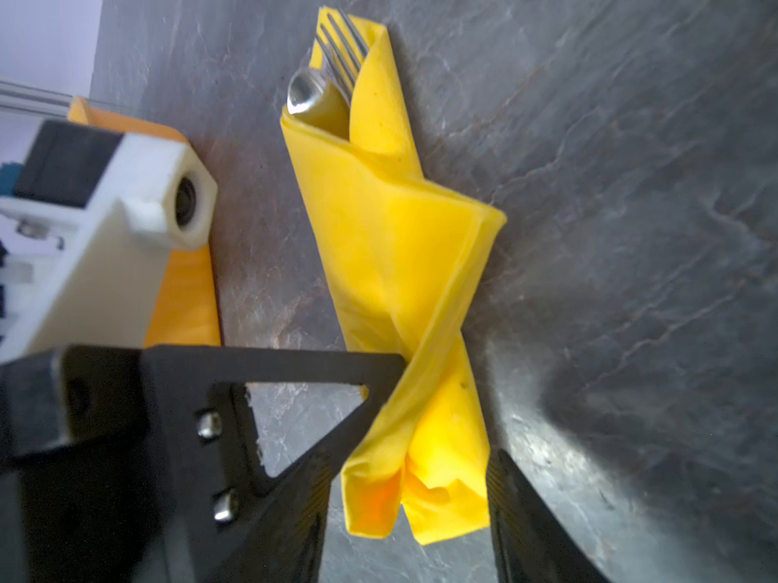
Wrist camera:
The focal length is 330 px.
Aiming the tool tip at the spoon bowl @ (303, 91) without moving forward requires 1.6 inches left and 3.6 inches up.
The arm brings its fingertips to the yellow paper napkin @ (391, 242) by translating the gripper 0.2 inches left, 1.9 inches up and 1.8 inches forward.
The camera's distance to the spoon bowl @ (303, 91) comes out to 5.3 inches.
